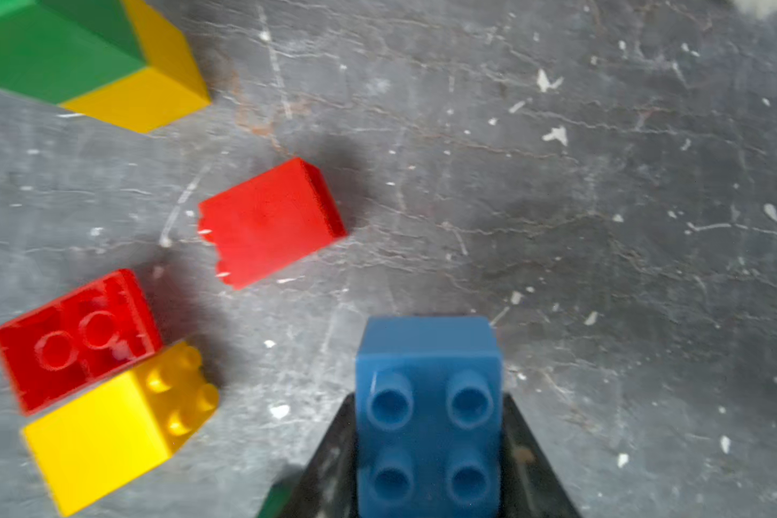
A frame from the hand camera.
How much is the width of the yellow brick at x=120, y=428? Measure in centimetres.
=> 3.1 cm
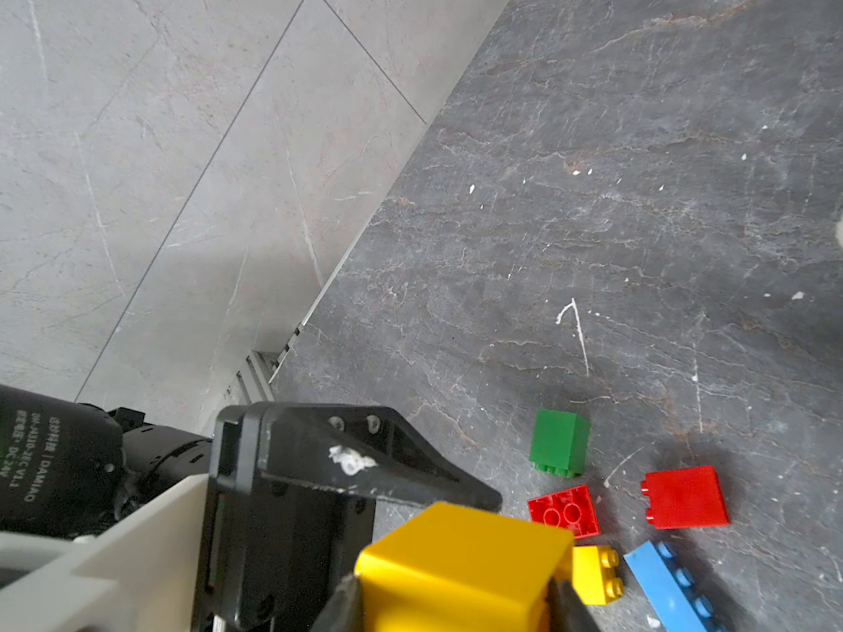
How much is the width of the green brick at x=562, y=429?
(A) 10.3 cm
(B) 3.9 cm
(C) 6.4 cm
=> B
